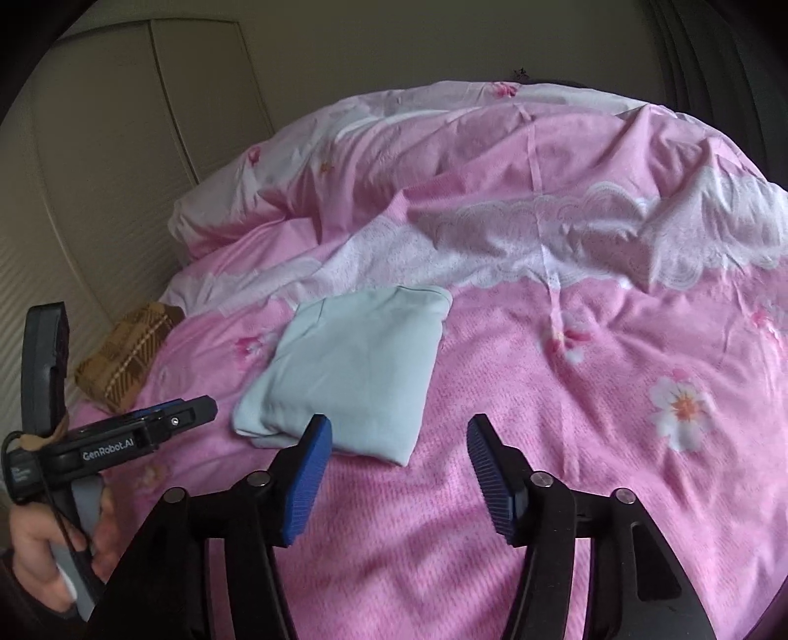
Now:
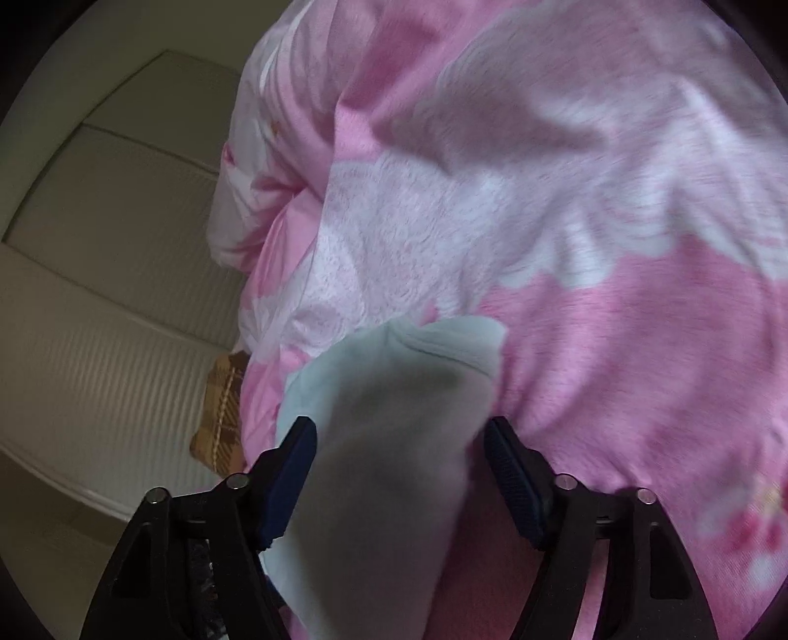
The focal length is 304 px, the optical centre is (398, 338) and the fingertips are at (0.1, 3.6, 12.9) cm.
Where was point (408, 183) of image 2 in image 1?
[414, 243]
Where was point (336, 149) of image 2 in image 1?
[386, 209]
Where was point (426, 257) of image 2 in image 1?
[411, 276]
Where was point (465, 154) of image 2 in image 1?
[449, 243]
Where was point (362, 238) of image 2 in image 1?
[372, 257]
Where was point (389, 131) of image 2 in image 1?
[417, 217]
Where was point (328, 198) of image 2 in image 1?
[364, 229]
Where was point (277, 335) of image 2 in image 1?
[267, 291]
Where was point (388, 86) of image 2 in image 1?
[429, 198]
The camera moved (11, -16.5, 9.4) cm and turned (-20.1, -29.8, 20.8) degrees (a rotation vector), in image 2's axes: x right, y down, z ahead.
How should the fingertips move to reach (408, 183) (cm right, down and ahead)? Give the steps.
Same point in image 1: (414, 243)
Lens distortion: small
With the camera's turn undone = (414, 243) rotated by (20.1, 29.8, -20.8) degrees = (537, 40)
Shift in y = 40 - 183 = -143 px
Pixels from centre = 40 - 338 = -298 px
Depth = (focal length * move down - pixels from centre * move ahead) / shift = (304 * (-16.5) - (-298) * 9.4) / (-143) = (-5016 - (-2801.2)) / (-143) = -2214.8 / (-143) = 15.5 cm
Right of the camera ≈ 0.6 cm
Down from the camera ≈ -8.7 cm
From the fingertips = (right, down, depth) - fingertips = (0.6, -8.7, 15.5) - (0.1, 3.6, 12.9) = (0.5, -12.3, 2.6) cm
Between the fingers? no
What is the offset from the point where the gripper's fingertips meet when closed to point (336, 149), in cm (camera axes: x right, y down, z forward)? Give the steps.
Same point in image 1: (386, 209)
Lens distortion: large, but it mostly cancels out here
With the camera's turn undone = (386, 209) rotated by (20.1, 29.8, -20.8) degrees = (483, 18)
Shift in x = 483 - 336 = 147 px
Pixels from centre = 483 - 398 = 85 px
Depth = (focal length * move right - pixels from centre * move ahead) / shift = (304 * 11 - 85 * 9.4) / 147 = (3344 - 799) / 147 = 2545 / 147 = 17.3 cm
Right of the camera ≈ -4.2 cm
Down from the camera ≈ -12.8 cm
From the fingertips = (right, down, depth) - fingertips = (-4.2, -12.8, 17.3) - (0.1, 3.6, 12.9) = (-4.3, -16.4, 4.4) cm
Between the fingers? no
